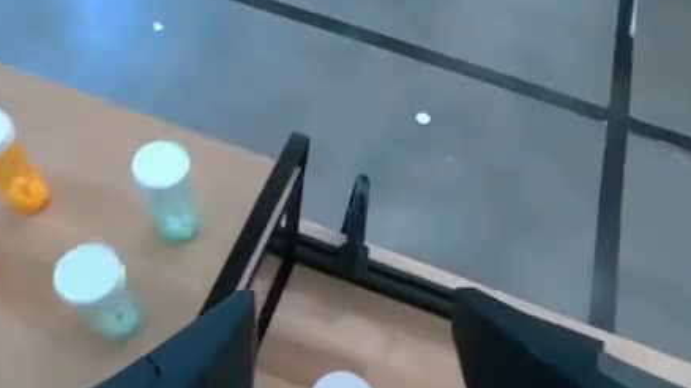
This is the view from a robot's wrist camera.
Is the spot at column 535, row 82 or is the spot at column 2, row 325 the farther one from the camera? spot at column 535, row 82
Checking: how far is the spot at column 310, row 259 from the spot at column 38, row 289 in mm? Digits only. 228
What's the front-to-back distance from the spot at column 38, row 289 to the spot at column 134, row 70, relative to the camera in mm? Digits only. 1069
Does the spot at column 310, row 259 or the spot at column 535, row 35 sit farther from the camera? spot at column 535, row 35
From where this photo was taken, how far away is the spot at column 41, row 276 in mm? Digits only. 259
